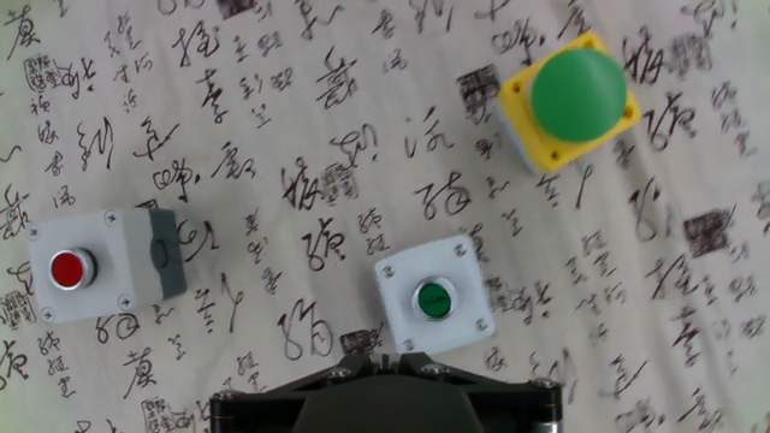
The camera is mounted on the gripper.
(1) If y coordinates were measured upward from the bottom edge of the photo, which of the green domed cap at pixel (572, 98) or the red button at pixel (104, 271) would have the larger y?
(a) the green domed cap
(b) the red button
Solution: a
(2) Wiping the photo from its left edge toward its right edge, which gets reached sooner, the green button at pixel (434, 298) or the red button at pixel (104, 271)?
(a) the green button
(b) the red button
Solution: b
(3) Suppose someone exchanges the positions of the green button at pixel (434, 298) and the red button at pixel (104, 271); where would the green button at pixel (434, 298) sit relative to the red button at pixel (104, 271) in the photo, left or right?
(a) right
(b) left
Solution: b
